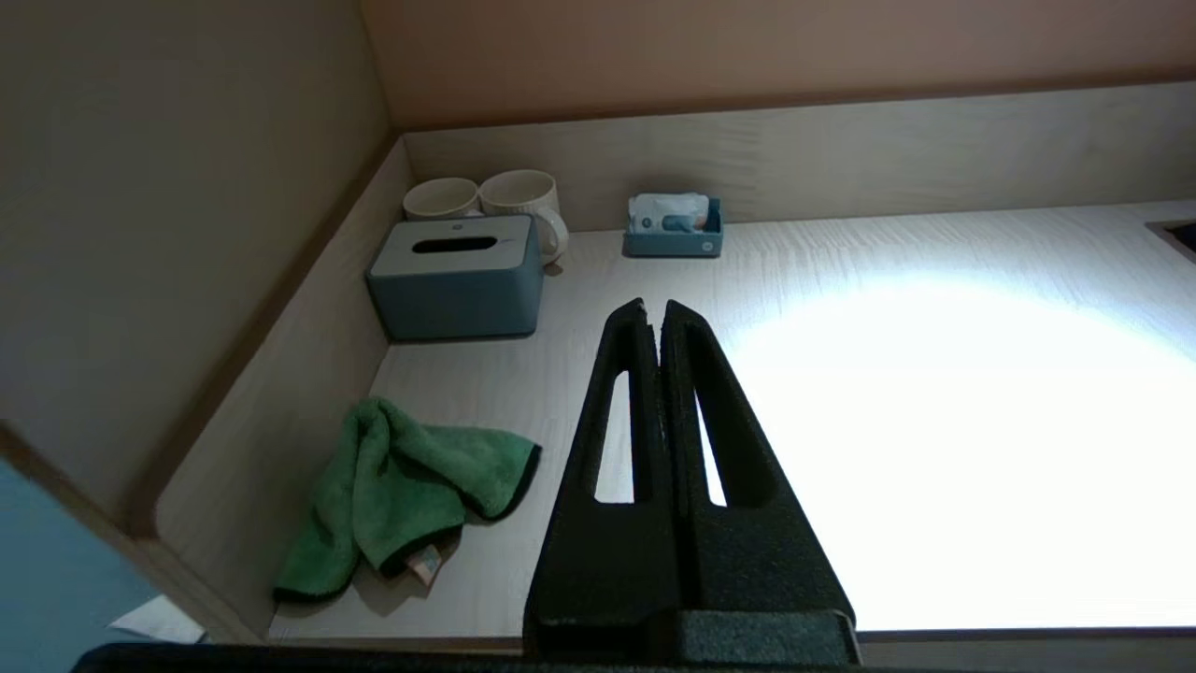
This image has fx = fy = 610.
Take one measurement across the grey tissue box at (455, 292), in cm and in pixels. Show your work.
True size ≈ 13.0 cm
Endpoints: (451, 219), (458, 337)
Apparent size = √((458 − 451)² + (337 − 219)²) = 118 px
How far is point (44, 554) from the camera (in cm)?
75.5
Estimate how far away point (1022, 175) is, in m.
0.747
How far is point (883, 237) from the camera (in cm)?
75.0
